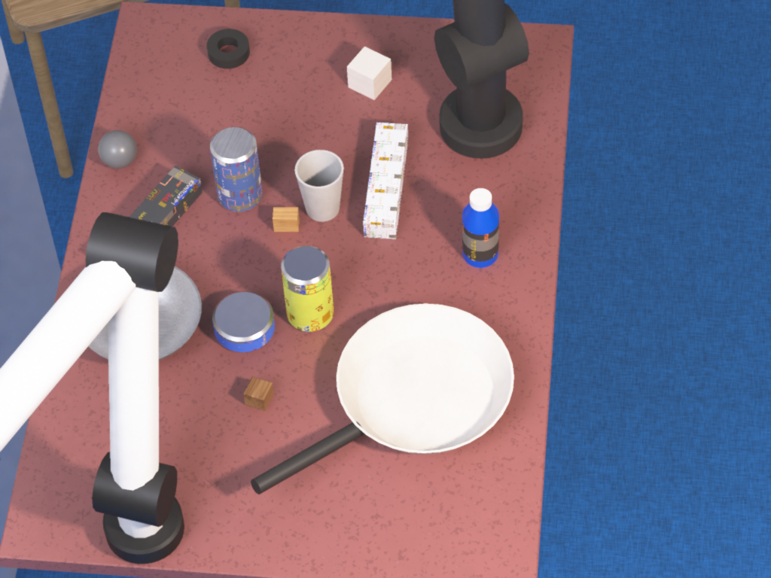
i need the depth for the can at pixel (236, 168)
(in metres)
Approx. 3.16 meters
What's the distance to the pan at pixel (414, 385) from the camera position in metres?
Approx. 3.06 meters
Tell me the distance from the camera to the block at pixel (258, 393). (in metres)
Approx. 3.03 meters
From the camera, how far is the spot at pixel (339, 238) in metres?
Approx. 3.21 meters
When you look at this picture and think about how far things are from the camera, which would you say is nearer, the spot at pixel (175, 221) or the spot at pixel (11, 473)?
The spot at pixel (175, 221)
distance from camera to the spot at pixel (339, 373) in metres?
Approx. 3.03 meters
Looking at this photo, what's the depth of the spot at pixel (714, 493) in metres?
Approx. 3.99 meters
From where this photo was taken, how far away is the spot at pixel (297, 221) in metres?
Approx. 3.21 meters
